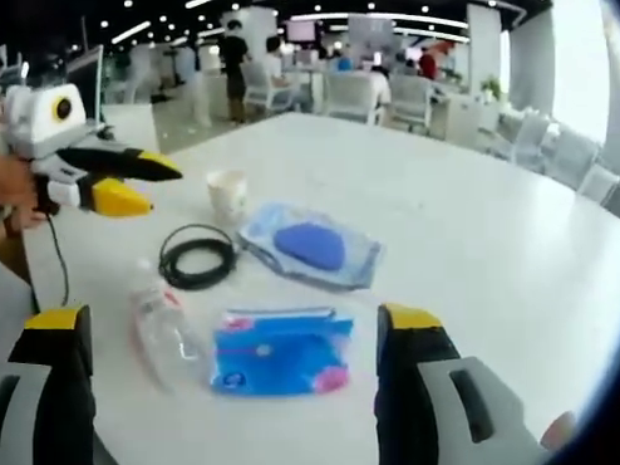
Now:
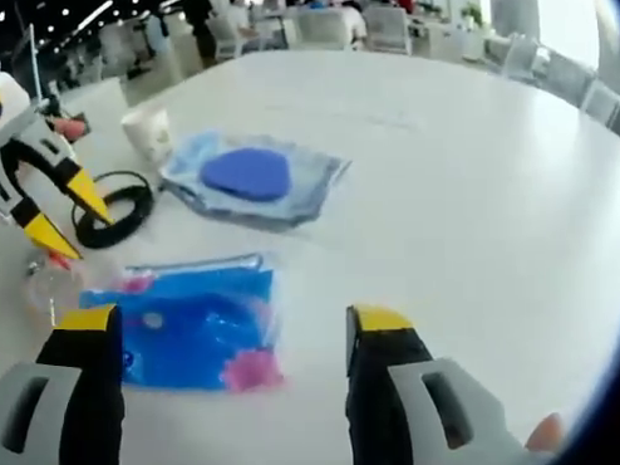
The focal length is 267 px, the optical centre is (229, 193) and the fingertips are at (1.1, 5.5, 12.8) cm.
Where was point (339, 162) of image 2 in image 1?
[380, 246]
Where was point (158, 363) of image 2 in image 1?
[266, 379]
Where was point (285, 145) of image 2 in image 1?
[339, 225]
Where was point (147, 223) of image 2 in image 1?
[233, 274]
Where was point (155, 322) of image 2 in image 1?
[264, 351]
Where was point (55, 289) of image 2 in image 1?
[171, 325]
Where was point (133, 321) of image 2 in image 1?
[247, 351]
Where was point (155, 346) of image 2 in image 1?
[263, 368]
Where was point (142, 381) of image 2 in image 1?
[252, 392]
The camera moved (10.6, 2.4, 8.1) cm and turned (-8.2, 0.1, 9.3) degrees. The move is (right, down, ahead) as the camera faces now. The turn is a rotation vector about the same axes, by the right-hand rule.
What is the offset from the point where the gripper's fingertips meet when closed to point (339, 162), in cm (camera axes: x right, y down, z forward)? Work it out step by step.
Same point in image 1: (380, 246)
Lens distortion: too large to triangulate
Depth by eye ≈ 25.6 cm
Right of the camera ≈ 11.2 cm
Down from the camera ≈ -3.1 cm
Offset = (right, down, depth) - fingertips = (11.2, -3.1, 25.6) - (1.1, 5.5, 12.8) = (10.1, -8.6, 12.8) cm
Between the fingers? no
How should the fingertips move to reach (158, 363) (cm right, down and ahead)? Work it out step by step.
Same point in image 1: (266, 379)
Lens distortion: too large to triangulate
Depth by eye ≈ 14.4 cm
Right of the camera ≈ -4.6 cm
Down from the camera ≈ 11.1 cm
Offset = (right, down, depth) - fingertips = (-4.6, 11.1, 14.4) - (1.1, 5.5, 12.8) = (-5.7, 5.6, 1.6) cm
Between the fingers? no
